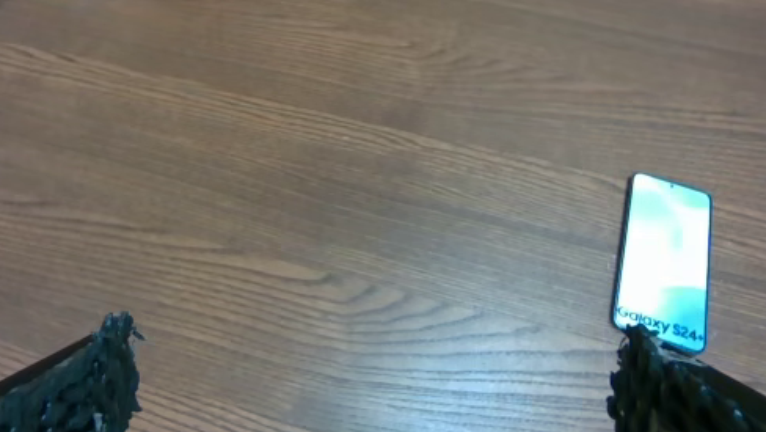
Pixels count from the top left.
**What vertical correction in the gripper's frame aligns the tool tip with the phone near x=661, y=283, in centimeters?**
20.6 down

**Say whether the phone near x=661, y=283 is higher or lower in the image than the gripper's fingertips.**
higher

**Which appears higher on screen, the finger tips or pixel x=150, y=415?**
the finger tips

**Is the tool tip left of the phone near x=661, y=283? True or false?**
true

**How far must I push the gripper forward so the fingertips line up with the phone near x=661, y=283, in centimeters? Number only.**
28.6

